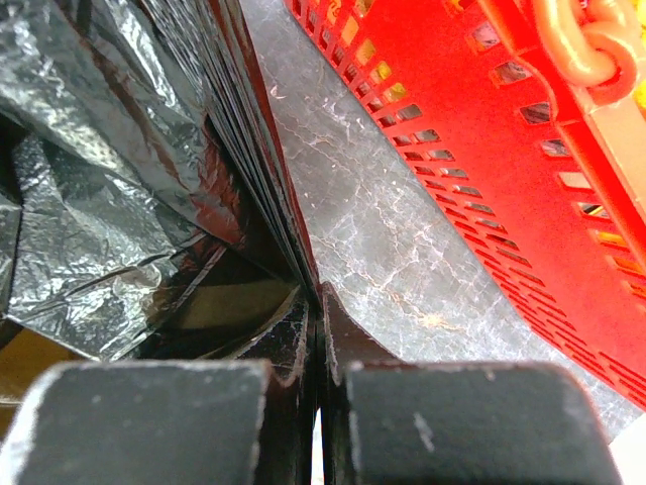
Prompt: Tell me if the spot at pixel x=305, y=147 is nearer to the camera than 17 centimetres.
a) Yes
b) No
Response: b) No

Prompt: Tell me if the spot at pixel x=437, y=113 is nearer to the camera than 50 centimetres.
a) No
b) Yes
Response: b) Yes

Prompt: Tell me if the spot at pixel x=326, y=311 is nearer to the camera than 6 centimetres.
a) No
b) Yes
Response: a) No

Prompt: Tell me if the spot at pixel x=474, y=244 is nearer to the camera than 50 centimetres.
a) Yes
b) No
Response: a) Yes

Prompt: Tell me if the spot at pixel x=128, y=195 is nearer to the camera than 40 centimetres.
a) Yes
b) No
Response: a) Yes

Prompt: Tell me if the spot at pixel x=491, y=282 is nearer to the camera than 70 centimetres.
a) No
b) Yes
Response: b) Yes

